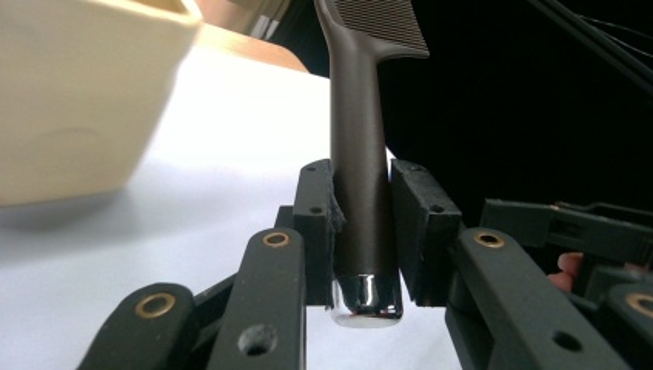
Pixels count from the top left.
Question: Say which is more distant from the camera: pixel x=190, y=174 or pixel x=376, y=193. Tell me briefly.
Answer: Pixel x=190, y=174, I'd say.

Question: Need depth of pixel x=375, y=50 from the camera. Report lengths in centimetres. Tell me briefly.
Answer: Roughly 13.6 cm from the viewpoint.

Question: What distance is pixel x=107, y=250 from the camera at? Report lengths in centimetres. Tell me briefly.
Answer: Somewhere near 16.5 cm.

Question: Depth of pixel x=455, y=275 from the viewer? Report lengths in centimetres. Tell me briefly.
Answer: 7.3 cm.

Question: What's the distance from my viewpoint to pixel x=375, y=310? Report lengths in centimetres. Tell me briefly.
Answer: About 8.0 cm from the camera.

